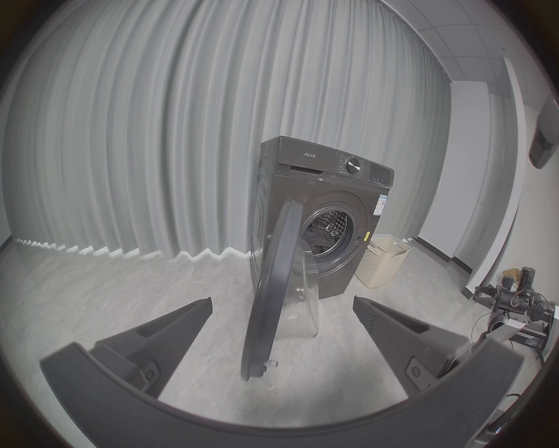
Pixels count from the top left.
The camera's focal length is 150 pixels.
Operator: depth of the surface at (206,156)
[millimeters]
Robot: About 824 mm from the camera.
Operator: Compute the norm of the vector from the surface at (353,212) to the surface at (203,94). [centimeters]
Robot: About 104.8 cm.
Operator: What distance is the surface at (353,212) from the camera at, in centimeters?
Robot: 64.0 cm.
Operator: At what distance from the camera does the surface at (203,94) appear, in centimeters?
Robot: About 65.6 cm from the camera.
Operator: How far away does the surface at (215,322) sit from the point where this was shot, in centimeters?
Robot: The depth is 65.4 cm.
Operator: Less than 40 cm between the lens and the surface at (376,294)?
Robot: No
